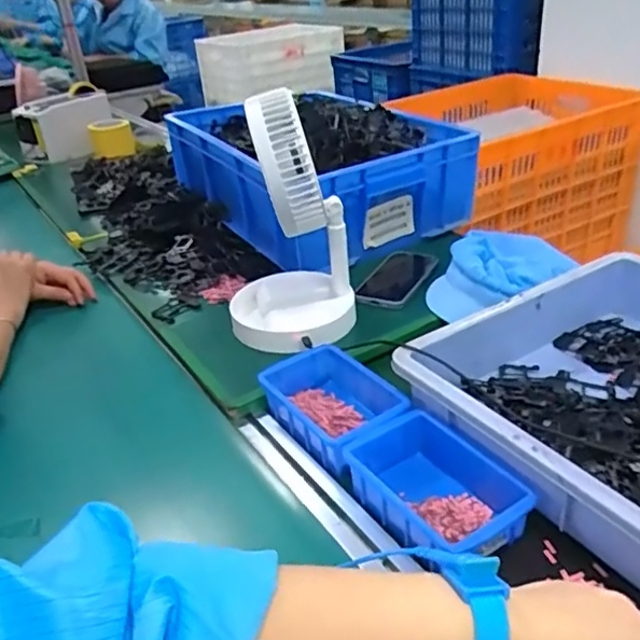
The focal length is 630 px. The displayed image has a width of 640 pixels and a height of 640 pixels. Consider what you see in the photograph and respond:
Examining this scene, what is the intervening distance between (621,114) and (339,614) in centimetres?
137.6

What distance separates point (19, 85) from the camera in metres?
1.922

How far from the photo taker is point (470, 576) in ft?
1.113

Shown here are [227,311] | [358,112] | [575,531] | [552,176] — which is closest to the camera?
[575,531]

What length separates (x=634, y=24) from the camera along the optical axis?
1.562 meters

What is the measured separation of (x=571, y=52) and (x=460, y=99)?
29.2 cm

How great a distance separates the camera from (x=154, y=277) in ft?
3.138

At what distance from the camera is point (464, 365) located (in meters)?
0.686

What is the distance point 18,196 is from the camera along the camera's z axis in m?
1.365

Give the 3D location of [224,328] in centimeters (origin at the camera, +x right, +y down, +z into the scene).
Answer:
(-12.3, 1.0, 82.0)

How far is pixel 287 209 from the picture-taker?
67.7cm

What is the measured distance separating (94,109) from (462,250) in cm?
116.8

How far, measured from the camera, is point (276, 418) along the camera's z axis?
2.232 ft

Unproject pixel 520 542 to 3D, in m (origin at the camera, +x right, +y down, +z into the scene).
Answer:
(0.165, 0.183, 0.520)

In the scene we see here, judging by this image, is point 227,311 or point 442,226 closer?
point 227,311

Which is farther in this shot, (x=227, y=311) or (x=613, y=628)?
(x=227, y=311)

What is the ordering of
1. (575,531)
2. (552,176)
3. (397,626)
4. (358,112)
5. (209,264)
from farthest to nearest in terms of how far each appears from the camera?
(552,176) > (358,112) > (209,264) > (575,531) > (397,626)

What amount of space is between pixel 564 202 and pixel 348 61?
1218 millimetres

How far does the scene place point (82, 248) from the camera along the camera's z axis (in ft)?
3.535

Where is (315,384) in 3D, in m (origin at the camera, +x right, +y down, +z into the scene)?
(-0.005, 0.071, 0.706)

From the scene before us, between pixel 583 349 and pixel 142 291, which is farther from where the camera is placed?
pixel 142 291

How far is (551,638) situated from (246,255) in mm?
741

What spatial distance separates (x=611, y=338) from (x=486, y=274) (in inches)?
6.20
